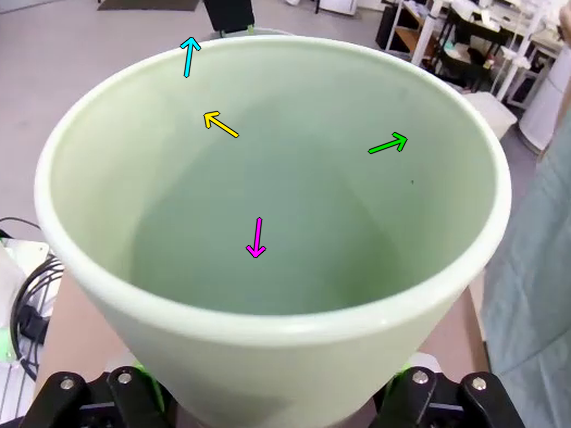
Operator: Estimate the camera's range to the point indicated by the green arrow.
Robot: The camera is 4.1 in from the point indicated by the green arrow.
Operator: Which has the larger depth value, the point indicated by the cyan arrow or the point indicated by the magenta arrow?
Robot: The point indicated by the cyan arrow is further.
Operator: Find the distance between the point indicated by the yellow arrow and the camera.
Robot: Depth: 4.5 in.
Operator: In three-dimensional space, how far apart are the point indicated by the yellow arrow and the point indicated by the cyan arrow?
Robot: About 113.5 in.
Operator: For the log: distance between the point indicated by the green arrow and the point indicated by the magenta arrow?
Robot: They're about 2.8 in apart.
